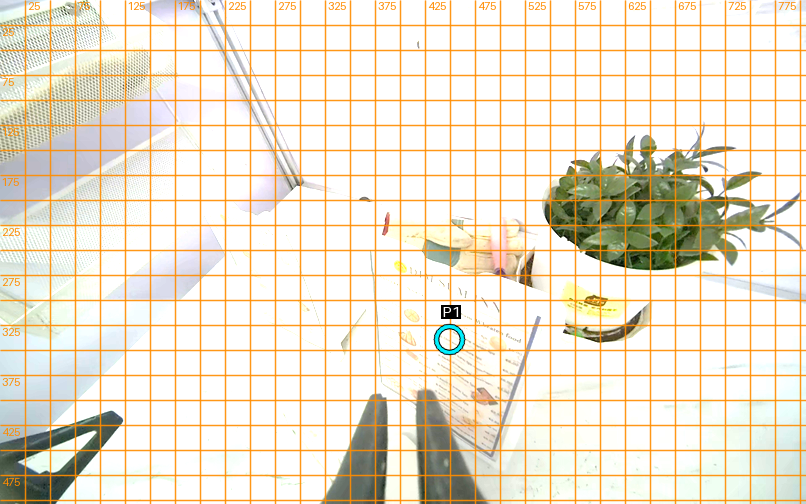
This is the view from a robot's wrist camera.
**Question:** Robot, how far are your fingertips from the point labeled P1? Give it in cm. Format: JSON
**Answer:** {"estimate_cm": 16.3}

